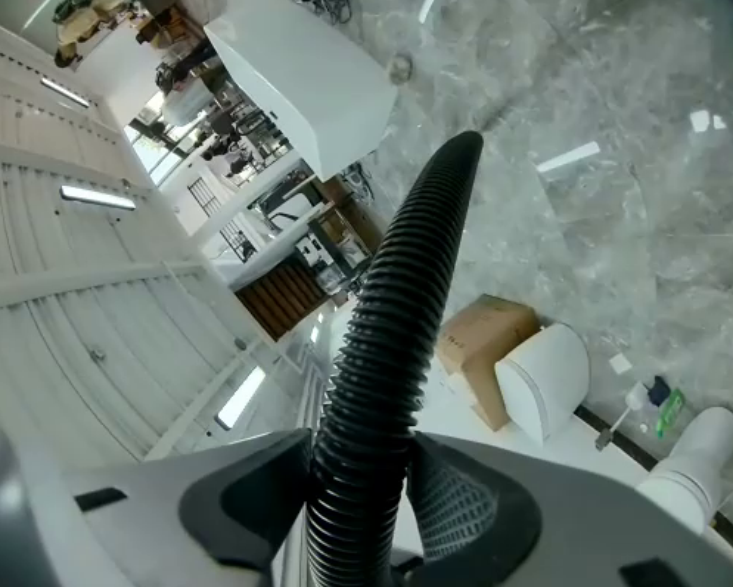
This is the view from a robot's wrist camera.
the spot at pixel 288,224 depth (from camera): 156.8 inches
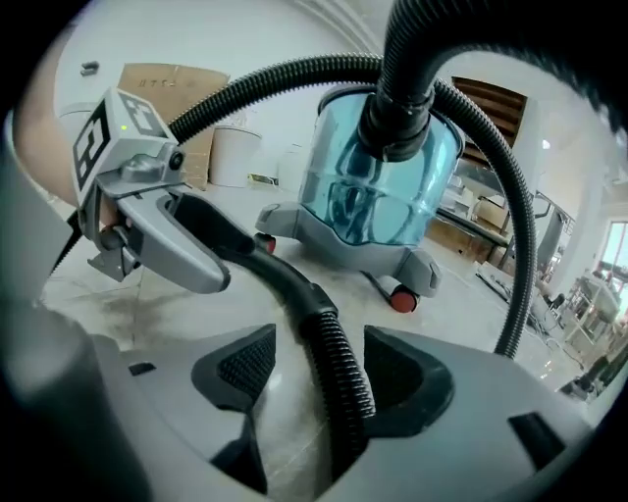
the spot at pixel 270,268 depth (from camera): 8.3 inches
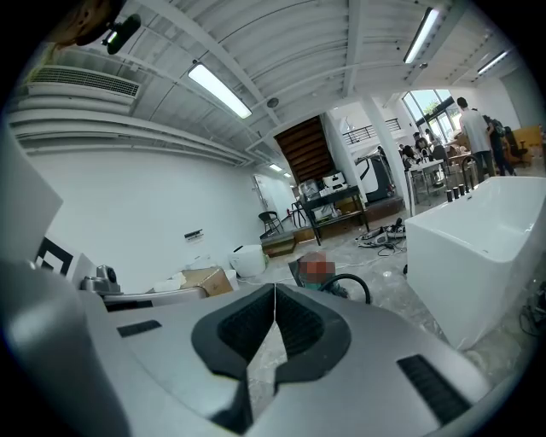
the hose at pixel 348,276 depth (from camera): 35.0 inches
